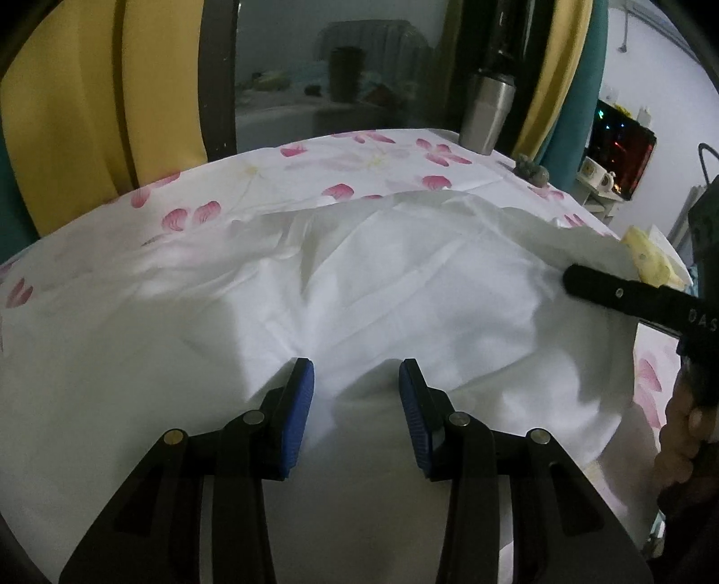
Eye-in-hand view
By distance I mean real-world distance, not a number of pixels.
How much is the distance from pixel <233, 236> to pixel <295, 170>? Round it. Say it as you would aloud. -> thirteen centimetres
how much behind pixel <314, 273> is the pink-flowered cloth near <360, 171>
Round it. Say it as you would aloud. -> sixteen centimetres
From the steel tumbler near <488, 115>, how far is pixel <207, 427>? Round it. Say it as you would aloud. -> fifty-three centimetres
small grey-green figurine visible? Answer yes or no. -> yes
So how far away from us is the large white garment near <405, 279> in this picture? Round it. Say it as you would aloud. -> fourteen centimetres
